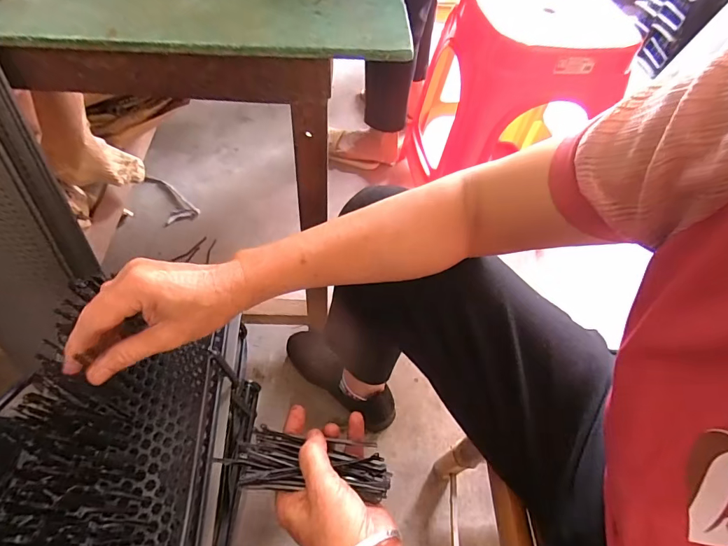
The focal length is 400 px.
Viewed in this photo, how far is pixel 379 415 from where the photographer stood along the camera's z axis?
2.424 ft

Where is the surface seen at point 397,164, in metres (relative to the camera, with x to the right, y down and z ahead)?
(0.099, -0.315, 1.179)

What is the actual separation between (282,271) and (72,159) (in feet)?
2.007

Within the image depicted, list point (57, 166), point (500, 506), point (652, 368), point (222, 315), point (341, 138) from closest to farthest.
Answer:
point (652, 368) < point (222, 315) < point (500, 506) < point (57, 166) < point (341, 138)

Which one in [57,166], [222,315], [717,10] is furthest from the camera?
[717,10]

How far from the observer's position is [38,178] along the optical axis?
0.421 m

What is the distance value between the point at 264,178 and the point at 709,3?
1562mm

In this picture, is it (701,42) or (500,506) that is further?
(701,42)

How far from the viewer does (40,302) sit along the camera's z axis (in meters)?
0.510

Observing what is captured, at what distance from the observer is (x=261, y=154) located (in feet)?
3.782

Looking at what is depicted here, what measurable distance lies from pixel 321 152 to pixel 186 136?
815 millimetres

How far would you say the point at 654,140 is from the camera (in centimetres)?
22.7

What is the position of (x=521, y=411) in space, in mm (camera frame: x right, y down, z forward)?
(162, 143, 416)

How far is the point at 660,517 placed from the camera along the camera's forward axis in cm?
23.6

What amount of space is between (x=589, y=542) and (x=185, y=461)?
0.354 meters

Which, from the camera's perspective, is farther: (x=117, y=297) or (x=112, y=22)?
(x=112, y=22)

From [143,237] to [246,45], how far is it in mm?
751

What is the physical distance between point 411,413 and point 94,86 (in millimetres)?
696

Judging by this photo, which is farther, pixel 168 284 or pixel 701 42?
pixel 701 42

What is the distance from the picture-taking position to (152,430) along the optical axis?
34.3 cm

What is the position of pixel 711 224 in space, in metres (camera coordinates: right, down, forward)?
(0.182, -0.025, 0.212)

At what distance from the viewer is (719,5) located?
4.303 feet

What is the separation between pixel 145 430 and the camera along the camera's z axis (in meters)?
0.342
